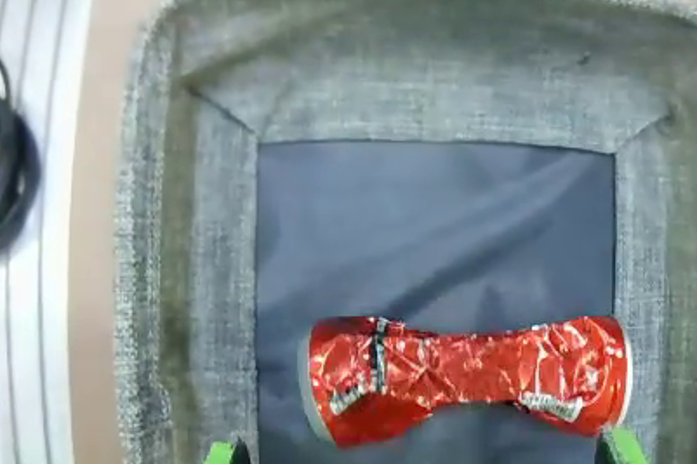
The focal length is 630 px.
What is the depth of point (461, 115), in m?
0.27
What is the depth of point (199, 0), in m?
0.19
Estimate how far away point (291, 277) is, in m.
0.27
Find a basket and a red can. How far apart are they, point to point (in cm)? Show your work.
Basket: pixel (449, 30), depth: about 23.9 cm
Red can: pixel (466, 374), depth: about 23.2 cm
Gap in the image plane: about 13.6 cm
Depth gap = 23.9 - 23.2 = 0.7 cm
Distance = sqrt(gap in the image plane^2 + depth gap^2) = sqrt(13.6^2 + 0.7^2) = 13.6 cm
